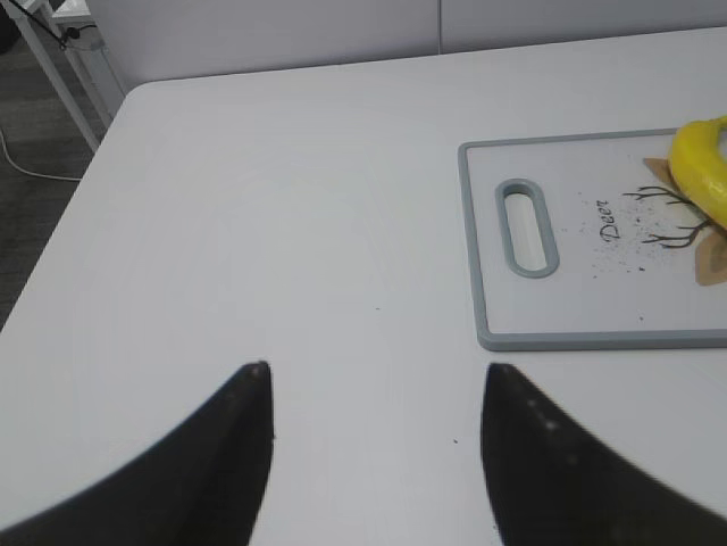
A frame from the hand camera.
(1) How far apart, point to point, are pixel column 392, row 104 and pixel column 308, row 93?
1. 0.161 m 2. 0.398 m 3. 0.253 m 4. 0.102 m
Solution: 4.
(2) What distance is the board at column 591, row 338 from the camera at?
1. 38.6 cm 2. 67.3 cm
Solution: 1.
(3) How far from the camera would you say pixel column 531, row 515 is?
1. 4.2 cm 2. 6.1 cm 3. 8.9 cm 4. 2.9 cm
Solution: 3.
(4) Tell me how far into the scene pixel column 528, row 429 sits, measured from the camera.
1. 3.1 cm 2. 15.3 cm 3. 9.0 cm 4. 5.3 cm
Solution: 3.
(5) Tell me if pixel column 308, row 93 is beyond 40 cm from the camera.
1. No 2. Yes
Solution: 2.
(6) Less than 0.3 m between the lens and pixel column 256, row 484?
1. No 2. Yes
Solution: 2.
